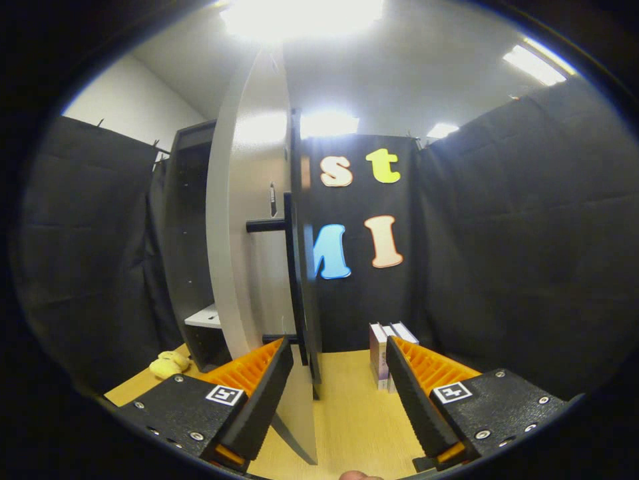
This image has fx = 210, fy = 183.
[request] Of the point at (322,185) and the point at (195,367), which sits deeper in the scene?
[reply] point at (322,185)
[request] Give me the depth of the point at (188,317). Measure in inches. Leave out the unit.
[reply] 18.9
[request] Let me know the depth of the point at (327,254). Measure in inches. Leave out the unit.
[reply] 35.2
